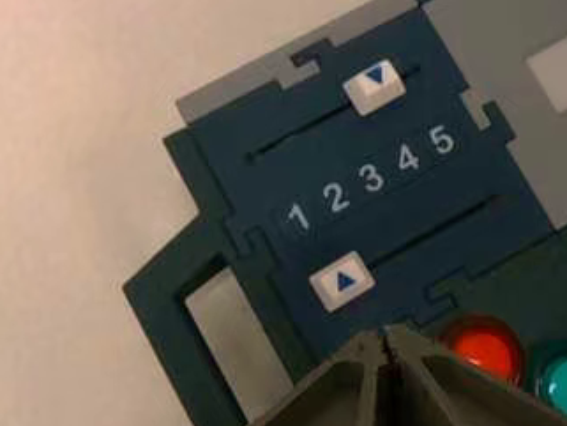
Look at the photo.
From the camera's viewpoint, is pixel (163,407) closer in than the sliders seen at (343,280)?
Nope
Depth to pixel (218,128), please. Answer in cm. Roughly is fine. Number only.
28
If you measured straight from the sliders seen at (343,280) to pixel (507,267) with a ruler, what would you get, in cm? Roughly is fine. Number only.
6
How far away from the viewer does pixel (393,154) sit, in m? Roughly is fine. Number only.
0.28
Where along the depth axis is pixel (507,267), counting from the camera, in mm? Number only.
274
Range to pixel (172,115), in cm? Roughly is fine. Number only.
35
